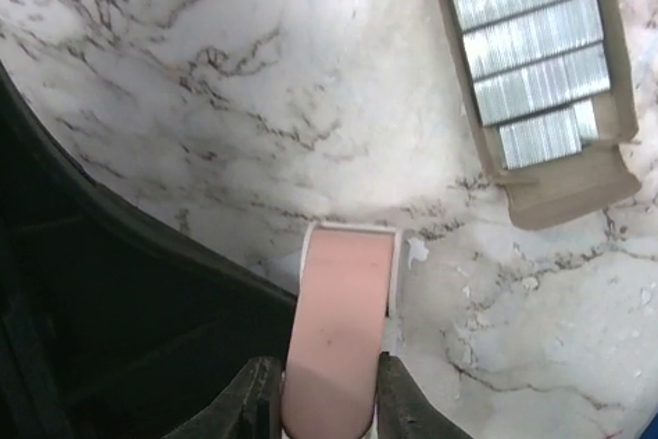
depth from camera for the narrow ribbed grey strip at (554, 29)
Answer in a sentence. The estimated depth of the narrow ribbed grey strip at (554, 29) from the camera is 15.6 cm.
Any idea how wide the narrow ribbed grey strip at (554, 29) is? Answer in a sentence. The width of the narrow ribbed grey strip at (554, 29) is 1.2 cm.
